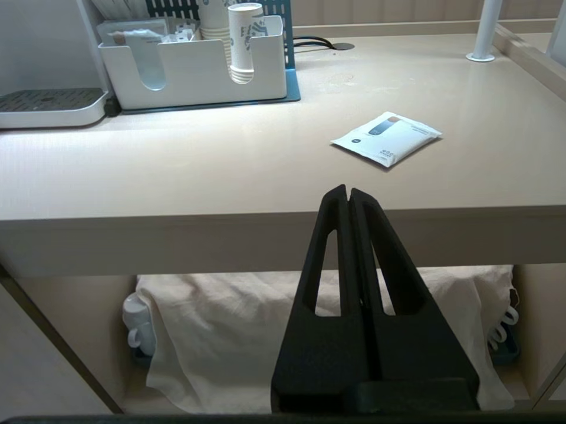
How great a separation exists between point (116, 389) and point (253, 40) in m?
0.685

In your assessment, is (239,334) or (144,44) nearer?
(144,44)

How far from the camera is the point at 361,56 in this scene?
0.813 metres

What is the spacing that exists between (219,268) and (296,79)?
412mm

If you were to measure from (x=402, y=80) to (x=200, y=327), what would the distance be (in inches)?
23.59

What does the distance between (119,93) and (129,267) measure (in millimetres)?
305

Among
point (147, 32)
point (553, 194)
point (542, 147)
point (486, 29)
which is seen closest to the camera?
point (553, 194)

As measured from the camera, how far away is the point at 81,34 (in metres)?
0.624

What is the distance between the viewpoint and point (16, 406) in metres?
0.743

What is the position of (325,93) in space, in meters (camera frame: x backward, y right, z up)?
(-0.669, 0.075, 0.206)

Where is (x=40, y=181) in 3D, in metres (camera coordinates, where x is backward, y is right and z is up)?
(-0.509, -0.304, 0.039)

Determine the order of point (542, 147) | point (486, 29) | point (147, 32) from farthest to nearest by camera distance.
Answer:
point (486, 29) > point (147, 32) > point (542, 147)

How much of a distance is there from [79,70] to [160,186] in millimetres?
334

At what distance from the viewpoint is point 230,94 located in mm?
645

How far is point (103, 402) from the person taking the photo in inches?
28.44

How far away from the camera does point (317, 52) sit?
2.801 ft

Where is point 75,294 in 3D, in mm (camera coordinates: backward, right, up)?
(-649, -335, -134)

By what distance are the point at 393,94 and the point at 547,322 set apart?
48.4 centimetres

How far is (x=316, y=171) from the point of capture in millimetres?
475

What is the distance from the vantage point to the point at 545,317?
640 millimetres

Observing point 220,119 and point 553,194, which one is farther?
point 220,119

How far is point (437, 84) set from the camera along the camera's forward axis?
66.9 centimetres

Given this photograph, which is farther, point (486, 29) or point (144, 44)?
point (486, 29)
